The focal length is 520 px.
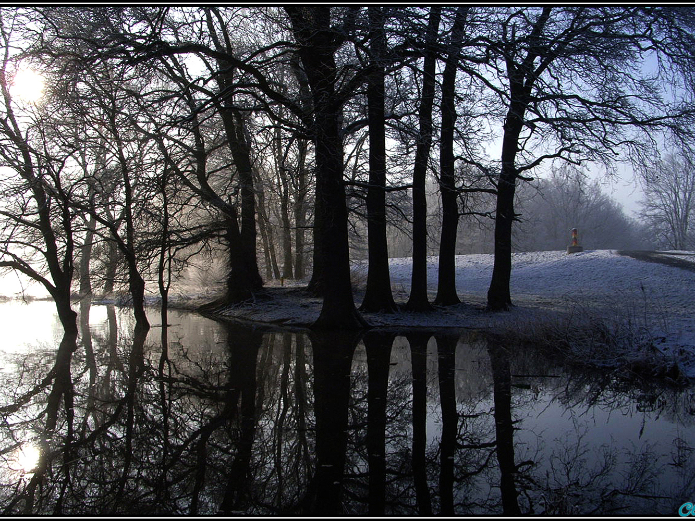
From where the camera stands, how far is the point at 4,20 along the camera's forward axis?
1148 centimetres

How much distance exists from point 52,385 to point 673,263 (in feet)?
72.7

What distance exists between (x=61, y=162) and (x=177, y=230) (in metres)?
4.94

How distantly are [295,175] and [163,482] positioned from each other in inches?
356

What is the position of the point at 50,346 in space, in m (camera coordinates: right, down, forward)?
(-7.11, 2.07, 12.54)

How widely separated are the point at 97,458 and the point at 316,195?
1165 cm

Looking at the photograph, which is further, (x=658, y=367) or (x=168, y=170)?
(x=168, y=170)

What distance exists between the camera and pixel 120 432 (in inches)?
221

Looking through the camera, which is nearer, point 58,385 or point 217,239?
point 58,385

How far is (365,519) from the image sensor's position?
3.57 metres

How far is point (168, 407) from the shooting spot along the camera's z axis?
656 centimetres

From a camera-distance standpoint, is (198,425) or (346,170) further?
(346,170)

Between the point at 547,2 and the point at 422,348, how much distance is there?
7225 millimetres

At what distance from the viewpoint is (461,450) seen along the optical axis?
4802 millimetres

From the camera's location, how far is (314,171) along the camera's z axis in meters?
13.5

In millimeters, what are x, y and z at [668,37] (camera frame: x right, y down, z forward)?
(8241, -5719, 13410)

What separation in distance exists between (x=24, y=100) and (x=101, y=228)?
3.67m

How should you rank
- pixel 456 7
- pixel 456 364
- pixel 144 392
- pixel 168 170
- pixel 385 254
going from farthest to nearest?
pixel 385 254
pixel 168 170
pixel 456 7
pixel 456 364
pixel 144 392

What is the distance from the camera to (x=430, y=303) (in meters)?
17.7

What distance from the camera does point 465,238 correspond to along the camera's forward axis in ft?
194

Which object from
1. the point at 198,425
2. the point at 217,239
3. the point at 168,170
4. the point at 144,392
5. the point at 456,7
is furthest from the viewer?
the point at 217,239

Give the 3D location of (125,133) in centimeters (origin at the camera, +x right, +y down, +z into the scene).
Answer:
(-521, -300, 1233)

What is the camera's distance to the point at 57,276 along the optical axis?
43.8ft
